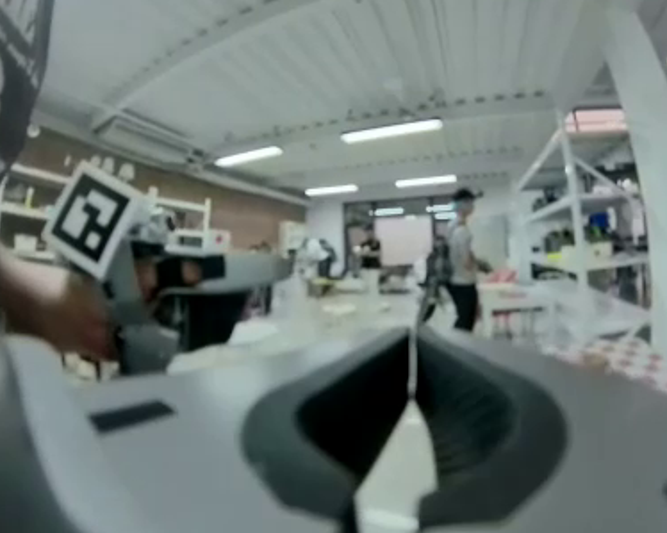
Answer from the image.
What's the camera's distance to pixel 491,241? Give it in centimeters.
530.8
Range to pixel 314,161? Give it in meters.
5.006
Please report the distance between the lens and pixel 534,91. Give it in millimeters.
1962
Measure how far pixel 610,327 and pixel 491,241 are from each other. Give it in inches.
185.7
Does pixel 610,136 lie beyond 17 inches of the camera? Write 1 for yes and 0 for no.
1
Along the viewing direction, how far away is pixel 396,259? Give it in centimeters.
584.9
